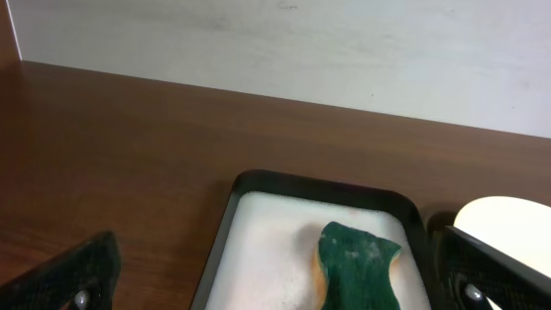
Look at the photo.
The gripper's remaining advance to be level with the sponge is 0.117 metres.
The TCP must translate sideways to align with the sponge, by 0.066 metres right.
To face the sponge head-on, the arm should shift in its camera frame down.
